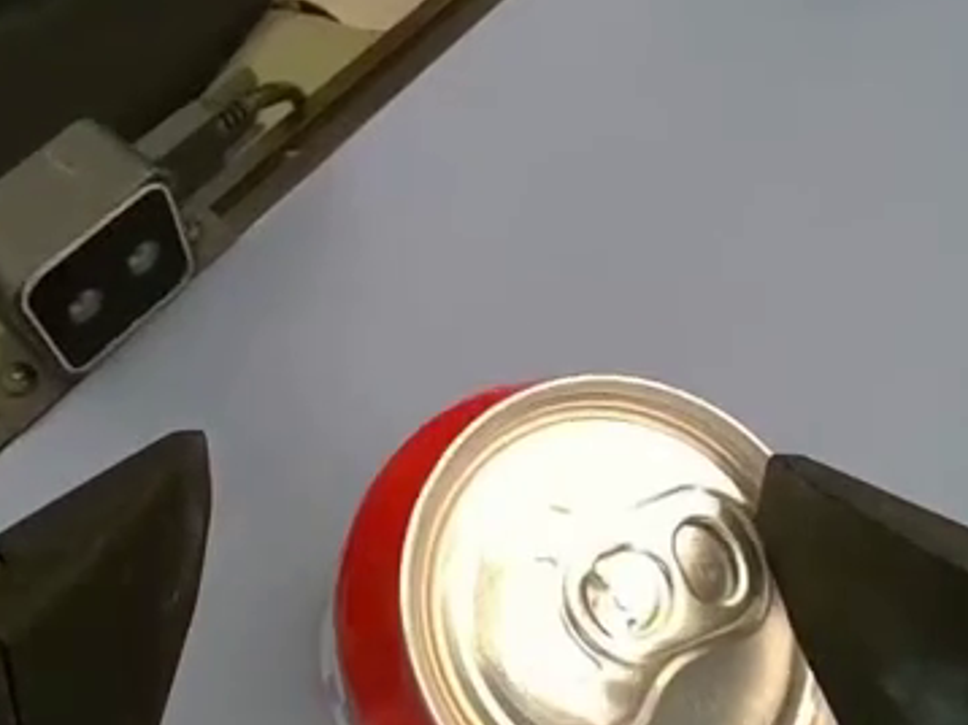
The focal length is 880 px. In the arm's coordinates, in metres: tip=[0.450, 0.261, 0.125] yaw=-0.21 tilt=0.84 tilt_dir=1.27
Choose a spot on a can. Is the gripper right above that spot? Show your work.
Can: pixel (596, 593)
Where the gripper would land: (513, 490)
Gap right in the image ≈ 0.009 m
Gap up in the image ≈ -0.012 m
Image right, in the arm's axes = (cos(yaw), sin(yaw)) = (cos(-0.21), sin(-0.21)) = (0.978, -0.208)
Image up, in the arm's axes = (-sin(yaw), cos(yaw)) = (0.208, 0.978)
Move = gap right * image right + gap up * image up = 0.009 * (0.978, -0.208) + (-0.012) * (0.208, 0.978) = (0.006, -0.014) m
Target = tip + move = (0.450, 0.261) + (0.006, -0.014) = (0.456, 0.247) m
Length of the move = sqrt(0.006^2 + (-0.014)^2) = 0.015 m
Lined up (within 0.02 m)? 0.015 < 0.02, so yes
